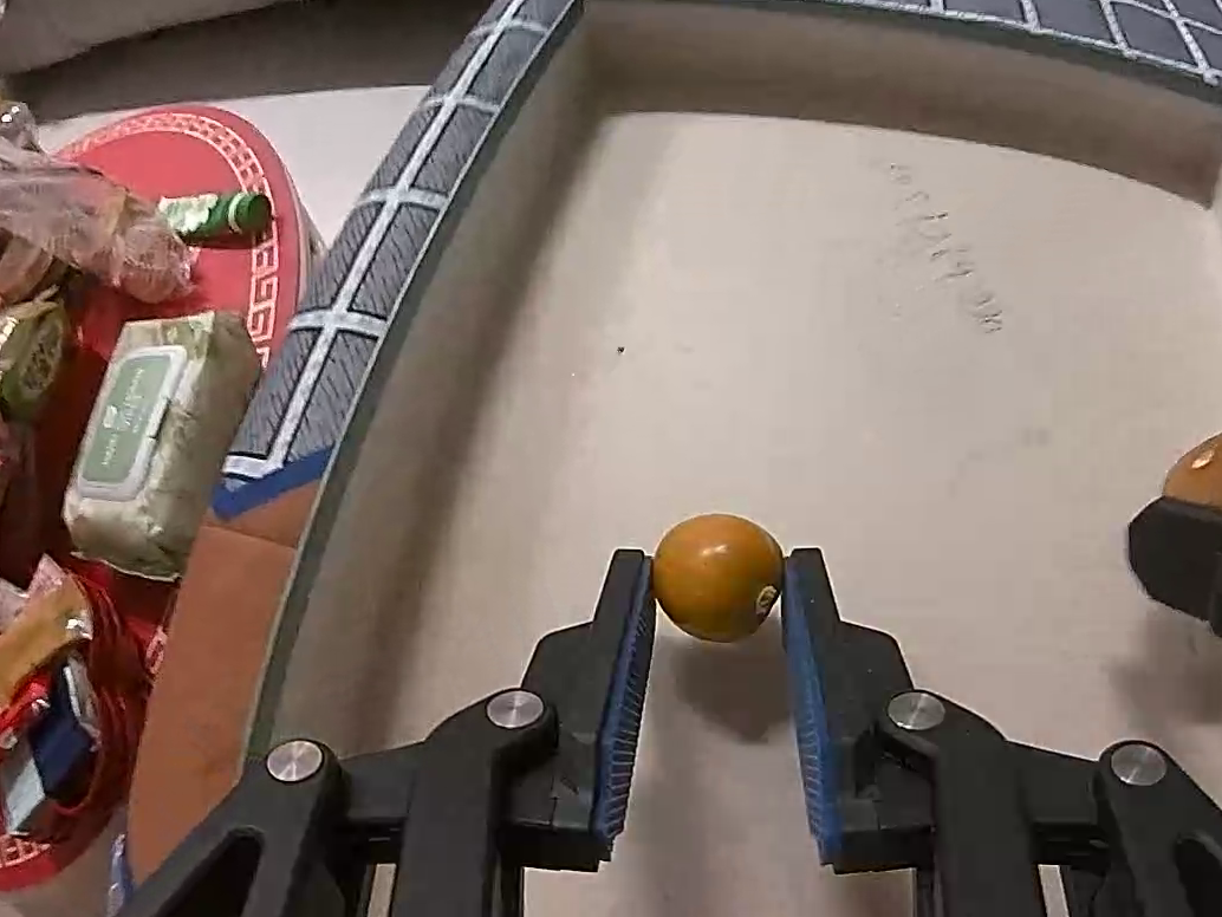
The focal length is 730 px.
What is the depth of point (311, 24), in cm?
119.9
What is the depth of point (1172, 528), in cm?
10.2
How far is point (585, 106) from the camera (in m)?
0.200
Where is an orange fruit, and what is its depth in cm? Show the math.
Position in the image: (714, 566)
Edges: (717, 514), (717, 642)
Apparent size = 642 - 514 = 128 px
Physical size ≈ 2.1 cm
Distance from the camera = focal length · physical size / apparent size = 730 · 2.1 / 128 = 12.0 cm
